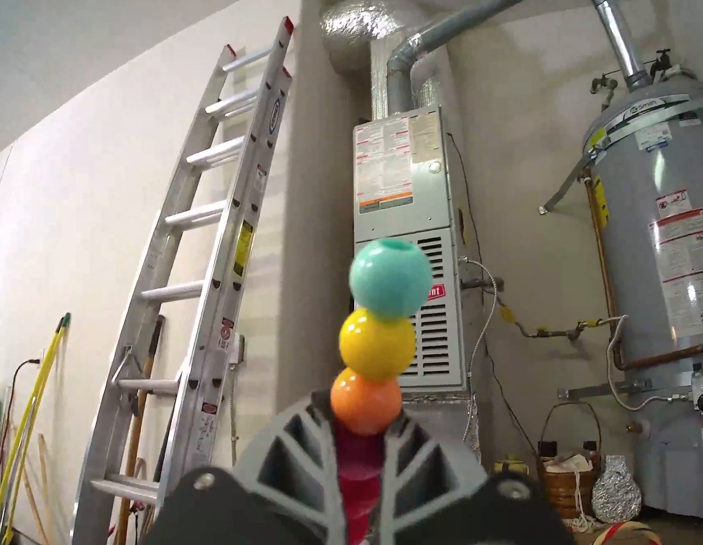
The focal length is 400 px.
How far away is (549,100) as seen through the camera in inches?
82.20

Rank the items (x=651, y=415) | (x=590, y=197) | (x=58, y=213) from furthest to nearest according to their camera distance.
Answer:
(x=58, y=213) > (x=590, y=197) > (x=651, y=415)

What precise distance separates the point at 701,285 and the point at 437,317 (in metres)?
0.810

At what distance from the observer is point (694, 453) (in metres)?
0.899

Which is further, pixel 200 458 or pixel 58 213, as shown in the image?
pixel 58 213

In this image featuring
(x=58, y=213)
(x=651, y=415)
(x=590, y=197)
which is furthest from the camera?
(x=58, y=213)

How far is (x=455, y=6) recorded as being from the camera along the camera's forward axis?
2237 millimetres

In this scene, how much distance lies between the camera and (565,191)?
1747 millimetres

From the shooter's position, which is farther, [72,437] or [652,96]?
[72,437]

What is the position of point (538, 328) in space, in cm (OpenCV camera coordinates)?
(84.1, 24.2, 172.6)

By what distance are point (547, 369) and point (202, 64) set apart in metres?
2.351

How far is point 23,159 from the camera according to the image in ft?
9.434

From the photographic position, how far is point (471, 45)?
239.9cm

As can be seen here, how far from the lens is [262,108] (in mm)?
1563

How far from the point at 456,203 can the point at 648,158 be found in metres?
0.680

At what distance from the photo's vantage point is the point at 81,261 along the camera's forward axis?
6.732 ft

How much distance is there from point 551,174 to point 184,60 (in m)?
2.135

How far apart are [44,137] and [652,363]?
3.944 metres

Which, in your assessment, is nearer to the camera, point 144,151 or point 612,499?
point 612,499

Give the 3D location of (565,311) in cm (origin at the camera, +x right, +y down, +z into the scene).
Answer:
(96.6, 16.9, 171.8)

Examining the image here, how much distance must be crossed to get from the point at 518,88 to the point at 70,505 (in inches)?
124.82

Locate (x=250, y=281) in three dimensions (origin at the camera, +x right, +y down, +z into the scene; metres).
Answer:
(-0.387, 0.028, 1.521)

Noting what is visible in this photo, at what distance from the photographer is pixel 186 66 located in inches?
86.12
